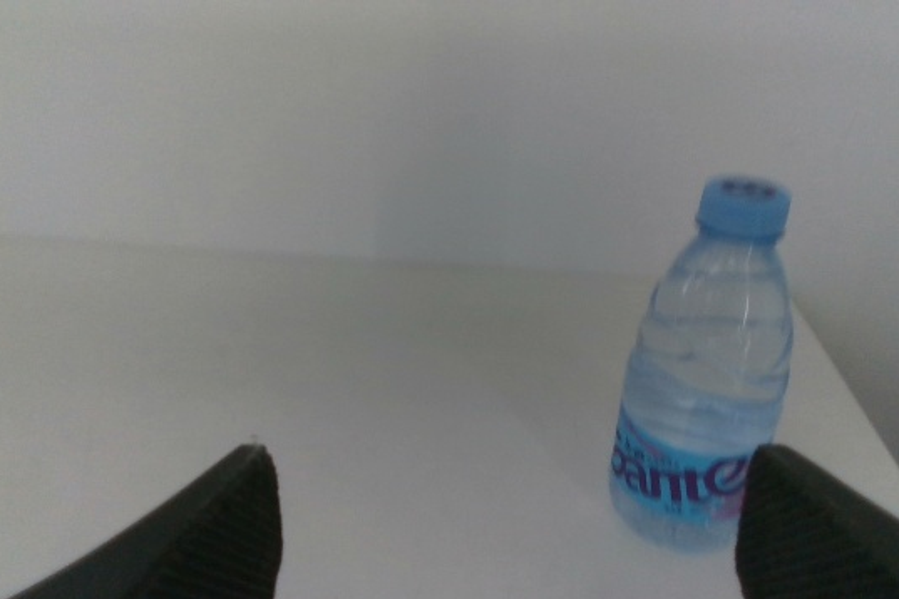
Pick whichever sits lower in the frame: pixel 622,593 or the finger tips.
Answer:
Pixel 622,593
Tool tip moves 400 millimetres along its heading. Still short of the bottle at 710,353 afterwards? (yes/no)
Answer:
No
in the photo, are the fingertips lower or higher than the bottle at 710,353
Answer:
Lower
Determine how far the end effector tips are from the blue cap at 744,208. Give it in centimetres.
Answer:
Approx. 19.9 centimetres
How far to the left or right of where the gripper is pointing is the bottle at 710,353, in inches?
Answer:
3.6 inches to the right
